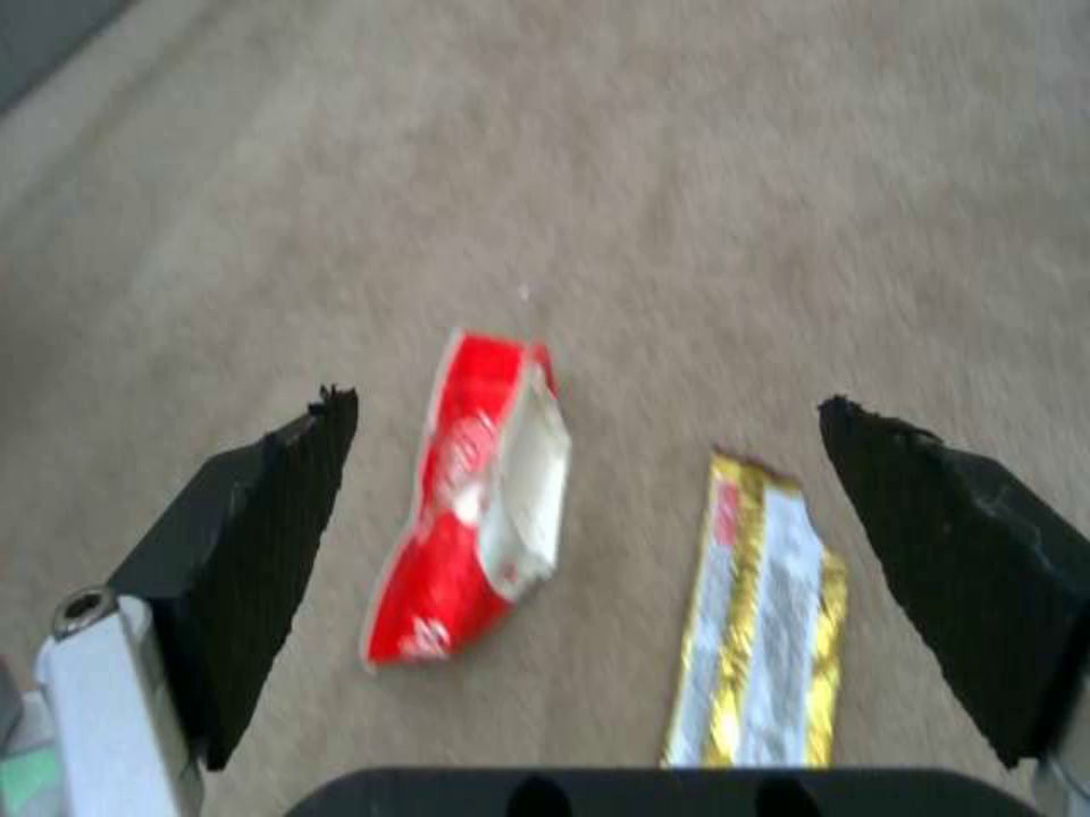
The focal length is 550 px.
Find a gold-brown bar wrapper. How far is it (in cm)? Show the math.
Location: (754, 636)
Opposite edges: (690, 608), (841, 632)
Span in pixels = √((841 − 690)² + (632 − 608)²) = 153 px
Real span ≈ 7.5 cm
Distance from the camera = focal length × real span ÷ span in pixels = 550 × 7.5 ÷ 153 = 27.0 cm
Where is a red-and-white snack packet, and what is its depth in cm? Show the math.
Location: (464, 510)
Opposite edges: (416, 493), (559, 533)
Span in pixels = √((559 − 416)² + (533 − 493)²) = 148 px
Real span ≈ 8.6 cm
Distance from the camera = focal length × real span ÷ span in pixels = 550 × 8.6 ÷ 148 = 32.0 cm
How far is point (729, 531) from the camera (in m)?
0.303
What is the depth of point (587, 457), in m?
0.346
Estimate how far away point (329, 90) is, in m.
0.586
